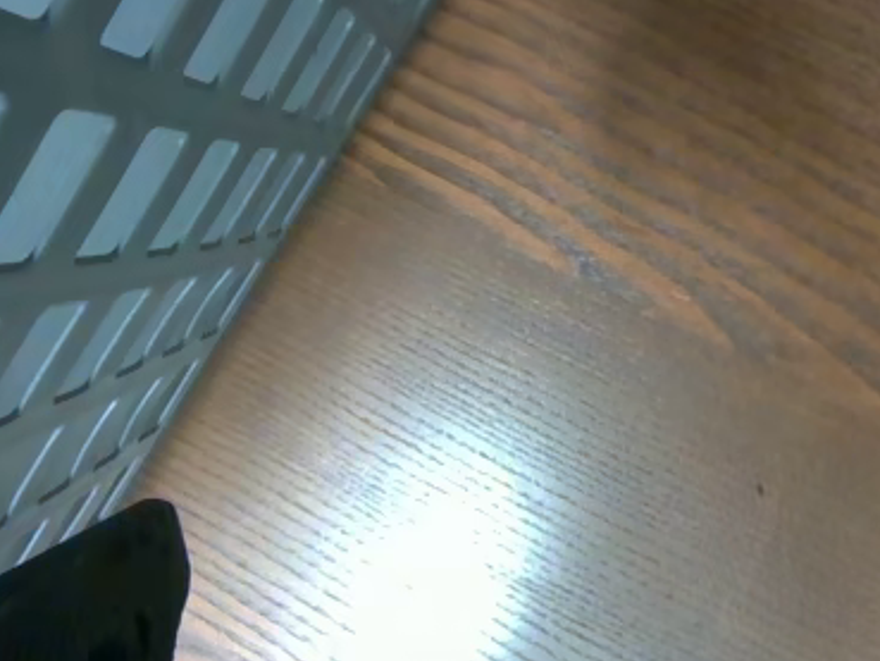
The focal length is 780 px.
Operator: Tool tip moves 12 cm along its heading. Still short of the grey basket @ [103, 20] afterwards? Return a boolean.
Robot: false
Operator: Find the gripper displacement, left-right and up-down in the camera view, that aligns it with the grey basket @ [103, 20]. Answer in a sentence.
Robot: The lateral and vertical move bringing the gripper in line with the grey basket @ [103, 20] is 6.6 cm left and 5.6 cm up.
